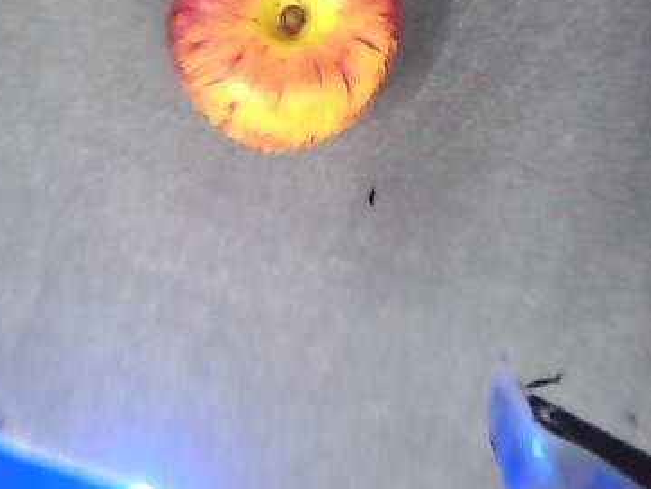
Operator: In the gripper frame, what is the left/right and up/down move toward the apple (cm)?
Robot: 1.9cm to the right and 5.2cm up to line up with the apple.
Operator: Advance the TCP 30cm along its approach direction: would it remain short of the apple? (yes/no)
Robot: No.
